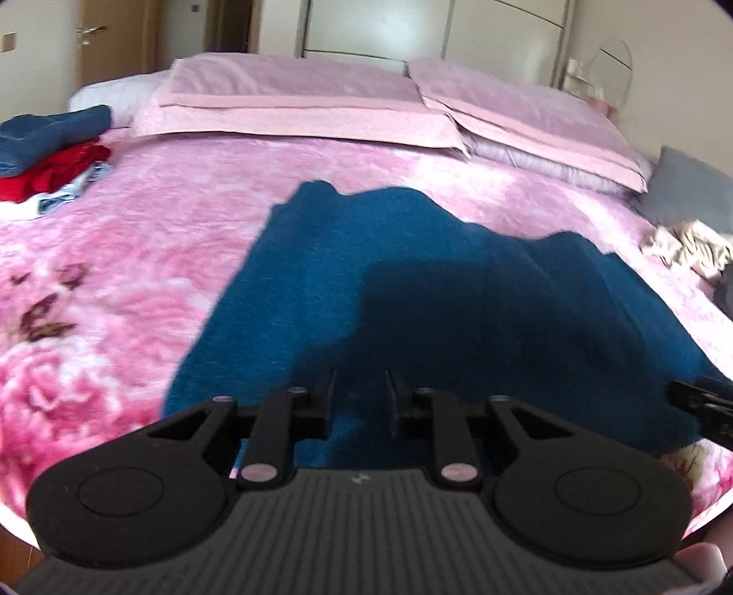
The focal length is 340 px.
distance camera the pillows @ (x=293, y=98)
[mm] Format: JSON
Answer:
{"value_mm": 598}
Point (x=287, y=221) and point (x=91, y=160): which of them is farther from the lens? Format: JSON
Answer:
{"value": "point (x=91, y=160)"}
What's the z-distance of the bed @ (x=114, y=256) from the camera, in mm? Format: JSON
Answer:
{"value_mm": 260}
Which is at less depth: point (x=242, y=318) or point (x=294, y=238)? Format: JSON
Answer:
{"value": "point (x=242, y=318)"}
